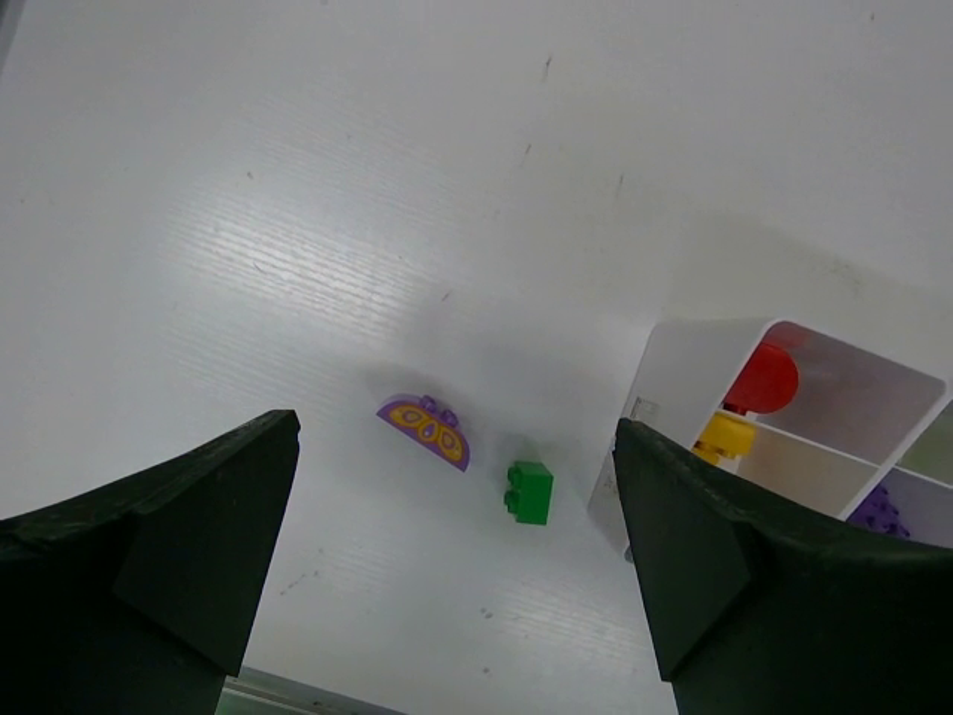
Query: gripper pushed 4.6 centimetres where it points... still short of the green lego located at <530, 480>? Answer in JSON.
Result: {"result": true}
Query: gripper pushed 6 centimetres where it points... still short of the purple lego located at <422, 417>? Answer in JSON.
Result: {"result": true}
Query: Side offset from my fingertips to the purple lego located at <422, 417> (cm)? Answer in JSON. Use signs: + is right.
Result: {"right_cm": -2.7}
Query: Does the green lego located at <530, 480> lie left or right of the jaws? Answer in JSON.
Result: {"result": "right"}
